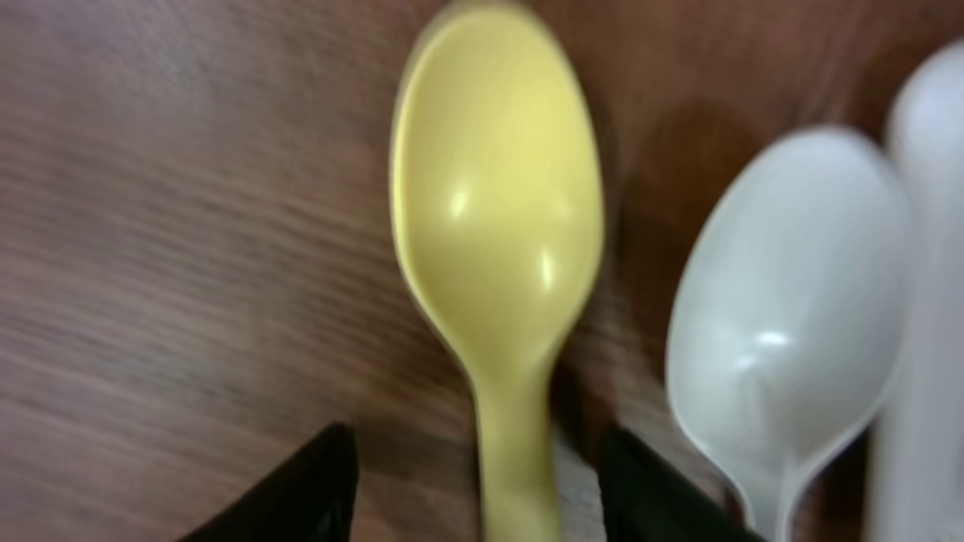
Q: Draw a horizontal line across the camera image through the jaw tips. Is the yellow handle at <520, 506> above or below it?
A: below
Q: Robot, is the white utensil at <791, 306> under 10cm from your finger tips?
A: yes
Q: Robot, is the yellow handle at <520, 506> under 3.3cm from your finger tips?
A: yes
